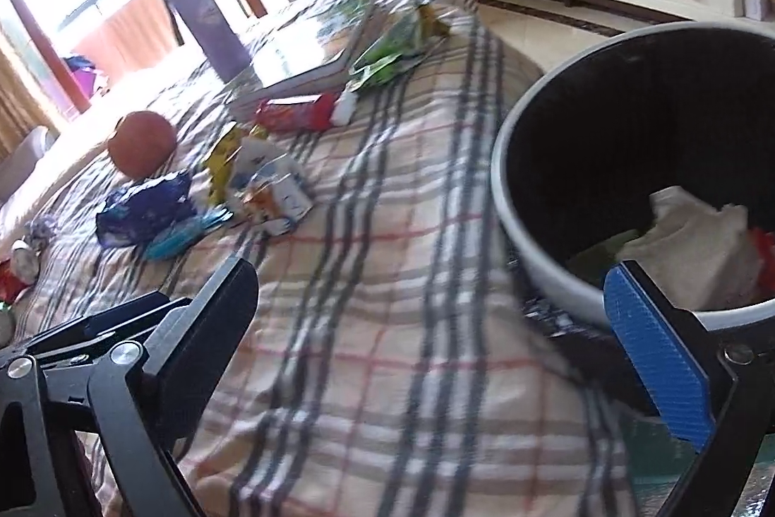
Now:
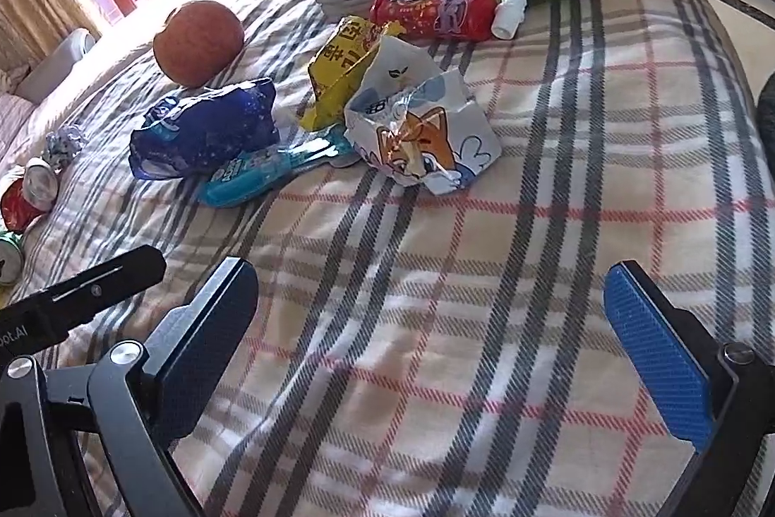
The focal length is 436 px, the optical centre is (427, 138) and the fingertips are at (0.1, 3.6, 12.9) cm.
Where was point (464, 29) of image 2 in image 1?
[313, 122]
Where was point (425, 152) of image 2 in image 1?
[262, 209]
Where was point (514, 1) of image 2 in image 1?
[346, 97]
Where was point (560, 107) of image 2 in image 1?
[357, 171]
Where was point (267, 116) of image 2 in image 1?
[186, 197]
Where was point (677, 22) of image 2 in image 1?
[455, 94]
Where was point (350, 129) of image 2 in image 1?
[229, 200]
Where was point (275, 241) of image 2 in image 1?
[190, 276]
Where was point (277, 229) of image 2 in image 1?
[192, 269]
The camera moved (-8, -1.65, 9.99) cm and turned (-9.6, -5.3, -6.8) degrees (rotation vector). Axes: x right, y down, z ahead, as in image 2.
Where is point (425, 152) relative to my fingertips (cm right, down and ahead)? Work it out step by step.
In image 1: (262, 209)
Lens distortion: too large to triangulate
Estimated depth ≈ 17.1 cm
Right of the camera = (x - centre x) · depth / focal length = (425 - 427) · 17.1 / 436 = -0.1 cm
Down from the camera = (y - centre y) · depth / focal length = (152 - 138) · 17.1 / 436 = 0.5 cm
From the fingertips = (right, down, depth) - fingertips = (-0.1, 0.5, 17.1) - (0.1, 3.6, 12.9) = (-0.2, -3.1, 4.2) cm
Is that point where the fingertips would close? no
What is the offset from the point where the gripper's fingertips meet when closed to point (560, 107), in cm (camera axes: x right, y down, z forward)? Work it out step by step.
In image 1: (357, 171)
Lens distortion: small
With the camera's turn undone = (357, 171) rotated by (9.6, 5.3, 6.8) degrees = (399, 92)
Parallax in x = 399 - 560 = -161 px
Pixels from centre = 399 - 427 = -28 px
Depth = (focal length · move right - pixels from centre · move ahead) / parallax = (436 · (-8) - (-28) · 9.99) / (-161) = (-3488 - (-279.72)) / (-161) = -3208.28 / (-161) = 19.9 cm
Right of the camera ≈ 6.3 cm
Down from the camera ≈ -1.4 cm
From the fingertips = (right, down, depth) - fingertips = (6.3, -1.4, 19.9) - (0.1, 3.6, 12.9) = (6.2, -5.0, 7.0) cm
Is that point where the fingertips would close? no
